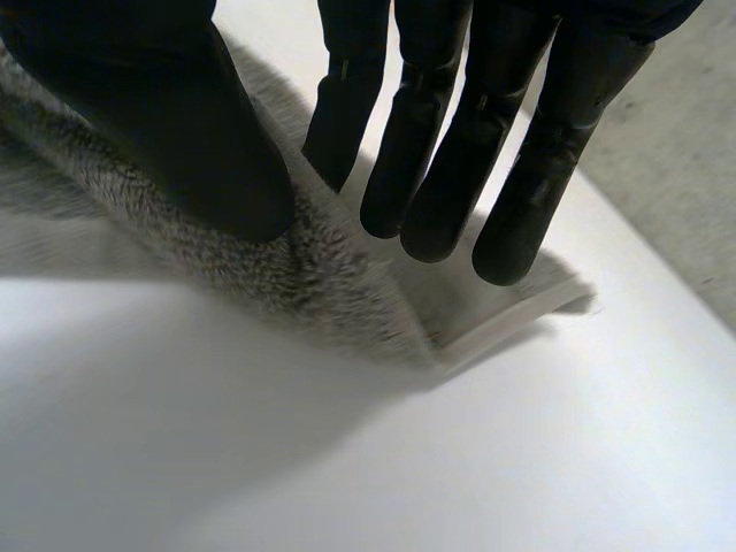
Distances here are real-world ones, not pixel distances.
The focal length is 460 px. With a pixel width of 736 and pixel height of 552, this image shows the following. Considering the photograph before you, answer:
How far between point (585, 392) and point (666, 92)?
14.87 inches

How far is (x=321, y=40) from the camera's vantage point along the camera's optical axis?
0.302 m

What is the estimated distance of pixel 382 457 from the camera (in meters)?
0.141

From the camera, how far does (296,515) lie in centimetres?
11.8

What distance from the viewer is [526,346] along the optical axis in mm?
210

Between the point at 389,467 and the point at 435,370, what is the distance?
4.0 centimetres

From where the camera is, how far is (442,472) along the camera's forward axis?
14.8 centimetres

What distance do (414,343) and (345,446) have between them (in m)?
0.043

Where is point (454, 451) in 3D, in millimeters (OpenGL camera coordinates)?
(31, -61, -155)

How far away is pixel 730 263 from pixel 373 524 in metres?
0.481

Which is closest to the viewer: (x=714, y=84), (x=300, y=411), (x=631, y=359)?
(x=300, y=411)

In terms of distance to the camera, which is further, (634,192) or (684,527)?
(634,192)

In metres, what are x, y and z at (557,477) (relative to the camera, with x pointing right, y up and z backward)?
(0.073, -0.078, -0.170)

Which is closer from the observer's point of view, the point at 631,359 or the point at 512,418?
the point at 512,418

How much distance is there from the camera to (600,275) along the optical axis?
32.8 cm

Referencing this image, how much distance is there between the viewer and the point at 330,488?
0.413ft

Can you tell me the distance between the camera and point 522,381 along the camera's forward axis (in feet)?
0.636

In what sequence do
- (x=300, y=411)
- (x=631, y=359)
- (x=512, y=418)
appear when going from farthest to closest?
(x=631, y=359) > (x=512, y=418) > (x=300, y=411)

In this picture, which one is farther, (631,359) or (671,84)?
(671,84)

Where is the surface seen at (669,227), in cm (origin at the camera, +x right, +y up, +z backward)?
(31.6, 4.7, -46.4)

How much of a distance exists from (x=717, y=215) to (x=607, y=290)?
0.222 meters

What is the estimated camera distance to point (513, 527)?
0.148 meters

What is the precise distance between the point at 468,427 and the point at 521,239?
0.081m
